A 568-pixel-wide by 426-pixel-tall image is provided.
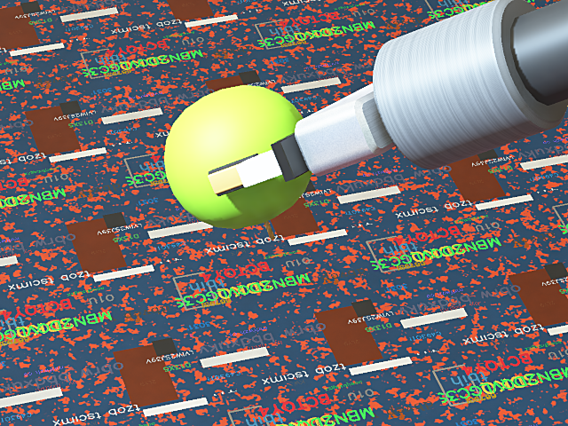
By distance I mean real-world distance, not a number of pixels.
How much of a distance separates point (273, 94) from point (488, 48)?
14.6cm

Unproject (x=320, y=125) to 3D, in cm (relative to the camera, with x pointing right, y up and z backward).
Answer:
(1.8, 4.2, -117.8)

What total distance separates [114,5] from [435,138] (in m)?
2.064

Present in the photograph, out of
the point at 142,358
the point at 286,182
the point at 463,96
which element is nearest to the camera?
the point at 463,96

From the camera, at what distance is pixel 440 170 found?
9.617 feet

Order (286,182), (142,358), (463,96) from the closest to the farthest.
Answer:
(463,96) < (286,182) < (142,358)

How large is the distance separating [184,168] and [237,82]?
1.841 m

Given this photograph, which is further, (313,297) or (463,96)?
(313,297)

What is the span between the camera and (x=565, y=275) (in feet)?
9.130

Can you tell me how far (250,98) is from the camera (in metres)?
1.236

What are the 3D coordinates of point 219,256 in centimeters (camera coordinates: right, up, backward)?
(-7.3, -5.0, -280.5)

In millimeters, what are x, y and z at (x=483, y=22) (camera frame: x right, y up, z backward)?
(92, 88, -1150)

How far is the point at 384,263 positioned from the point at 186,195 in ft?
5.145

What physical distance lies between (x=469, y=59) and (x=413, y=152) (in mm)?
58

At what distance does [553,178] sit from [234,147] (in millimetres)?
1733

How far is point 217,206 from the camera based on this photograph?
1.233 m

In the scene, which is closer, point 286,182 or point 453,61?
point 453,61

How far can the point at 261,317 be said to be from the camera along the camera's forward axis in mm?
2724

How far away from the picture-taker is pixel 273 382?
8.670 ft

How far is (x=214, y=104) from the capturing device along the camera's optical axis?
1236 millimetres

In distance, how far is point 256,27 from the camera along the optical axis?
3163mm

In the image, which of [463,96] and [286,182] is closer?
[463,96]

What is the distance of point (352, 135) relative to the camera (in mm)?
1170
